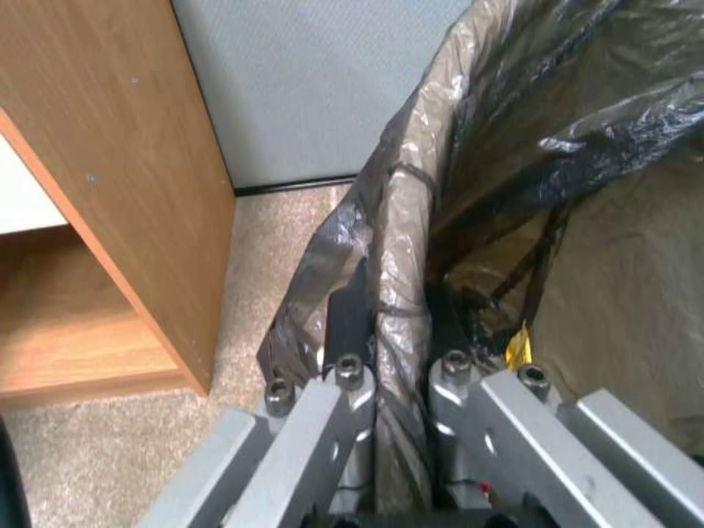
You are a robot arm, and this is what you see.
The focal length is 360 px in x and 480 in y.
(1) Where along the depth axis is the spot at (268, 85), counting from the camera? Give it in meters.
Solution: about 0.558 meters
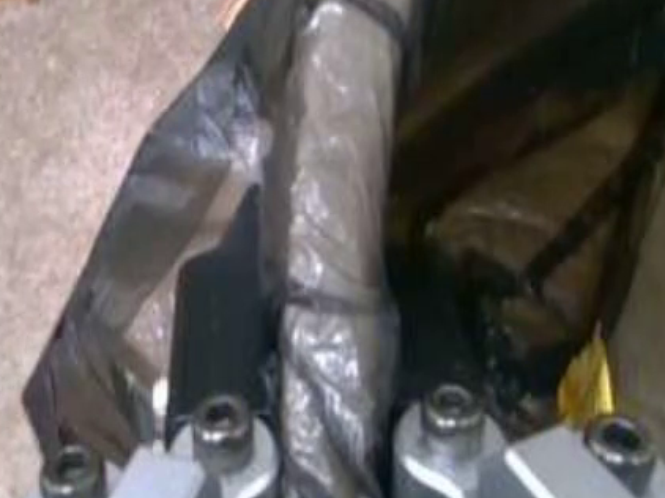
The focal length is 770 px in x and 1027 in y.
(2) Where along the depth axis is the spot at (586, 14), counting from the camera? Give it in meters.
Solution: about 0.191 meters
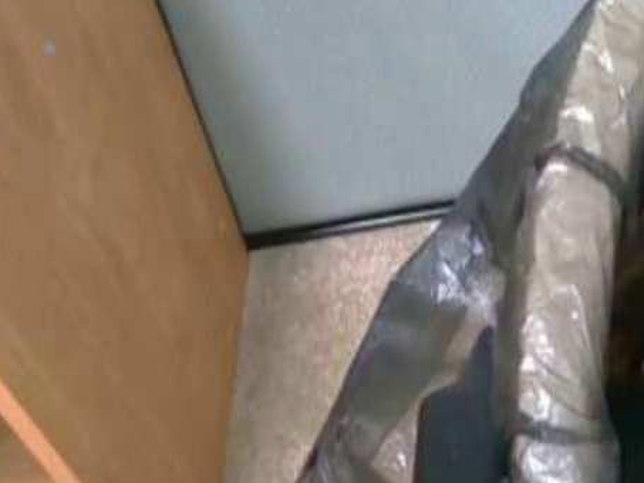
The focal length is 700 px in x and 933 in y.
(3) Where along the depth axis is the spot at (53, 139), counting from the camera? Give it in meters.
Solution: about 0.447 meters
